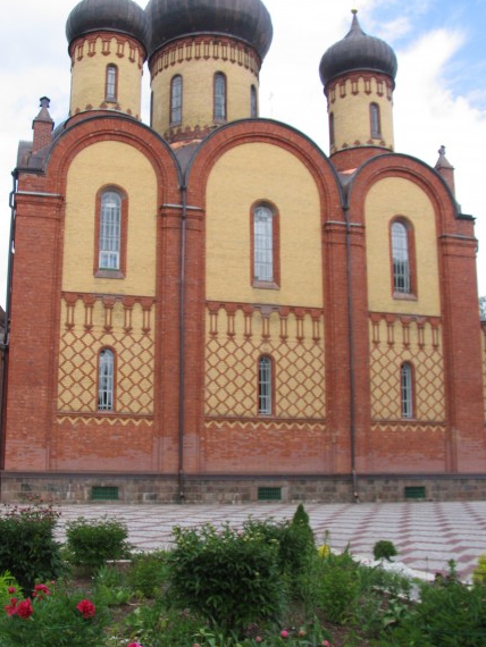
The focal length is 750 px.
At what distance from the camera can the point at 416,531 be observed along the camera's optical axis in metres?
11.8

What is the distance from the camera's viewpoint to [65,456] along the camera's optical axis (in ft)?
56.9

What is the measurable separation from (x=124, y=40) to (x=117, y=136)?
408 cm

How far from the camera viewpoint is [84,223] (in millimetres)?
18616

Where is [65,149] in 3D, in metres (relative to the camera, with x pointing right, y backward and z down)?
(-4.47, -18.71, -4.38)

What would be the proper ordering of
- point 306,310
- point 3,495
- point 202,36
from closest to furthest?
1. point 3,495
2. point 306,310
3. point 202,36

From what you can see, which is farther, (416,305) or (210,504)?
(416,305)

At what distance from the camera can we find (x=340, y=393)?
19441mm

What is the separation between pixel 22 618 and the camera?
3.83 m

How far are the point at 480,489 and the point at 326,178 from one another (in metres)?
9.53

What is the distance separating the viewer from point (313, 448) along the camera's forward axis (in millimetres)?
19170

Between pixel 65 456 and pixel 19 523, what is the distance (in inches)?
452

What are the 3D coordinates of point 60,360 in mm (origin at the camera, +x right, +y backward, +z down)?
(-4355, -17691, 881)

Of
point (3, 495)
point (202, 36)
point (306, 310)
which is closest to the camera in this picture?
point (3, 495)

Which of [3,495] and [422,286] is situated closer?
[3,495]

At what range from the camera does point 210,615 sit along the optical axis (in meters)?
4.81

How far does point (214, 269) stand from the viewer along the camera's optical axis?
63.4 ft

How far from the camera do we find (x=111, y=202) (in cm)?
1913

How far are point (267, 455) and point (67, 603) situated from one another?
14712 mm

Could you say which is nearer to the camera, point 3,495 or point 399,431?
point 3,495

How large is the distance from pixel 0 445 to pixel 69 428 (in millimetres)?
1731

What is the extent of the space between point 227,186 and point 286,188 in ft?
5.55

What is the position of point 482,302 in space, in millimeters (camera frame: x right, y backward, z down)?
(12012, -38026, -1051)
